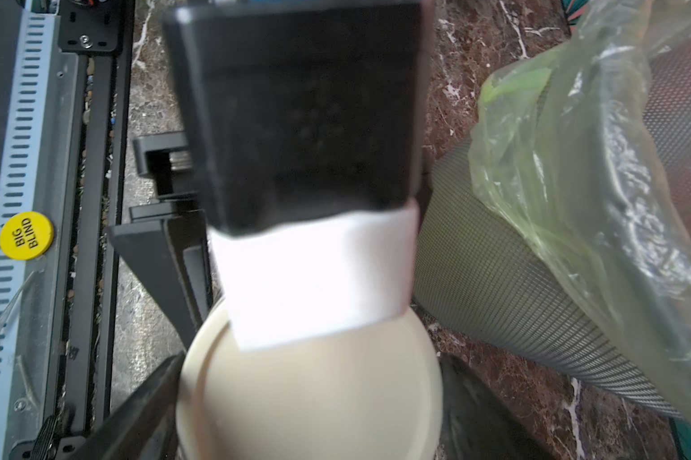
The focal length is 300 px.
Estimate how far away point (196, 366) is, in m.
0.087
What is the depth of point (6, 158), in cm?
35.1
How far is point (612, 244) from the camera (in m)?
0.121
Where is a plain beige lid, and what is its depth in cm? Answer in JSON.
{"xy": [283, 414], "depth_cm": 9.2}
